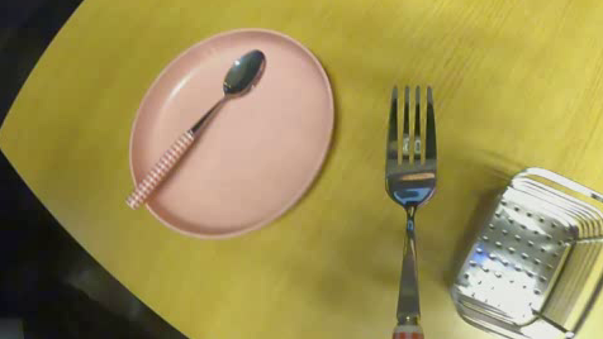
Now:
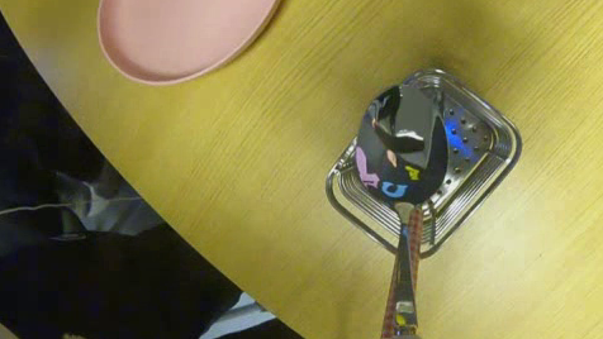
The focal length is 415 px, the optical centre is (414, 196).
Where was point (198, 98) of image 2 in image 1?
[265, 239]
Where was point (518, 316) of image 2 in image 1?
out of view
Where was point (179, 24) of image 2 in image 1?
[225, 165]
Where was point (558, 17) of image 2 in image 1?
[589, 100]
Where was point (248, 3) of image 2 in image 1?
[297, 137]
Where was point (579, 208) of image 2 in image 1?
out of view
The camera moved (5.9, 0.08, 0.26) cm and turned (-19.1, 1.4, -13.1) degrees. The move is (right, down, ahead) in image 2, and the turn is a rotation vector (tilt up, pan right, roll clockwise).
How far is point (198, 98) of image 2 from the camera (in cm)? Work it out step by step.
In image 1: (265, 239)
Lens distortion: too large to triangulate
Estimated depth ≈ 30.6 cm
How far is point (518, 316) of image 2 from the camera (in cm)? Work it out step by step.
In image 1: out of view, so can't triangulate
Estimated depth ≈ 32.1 cm
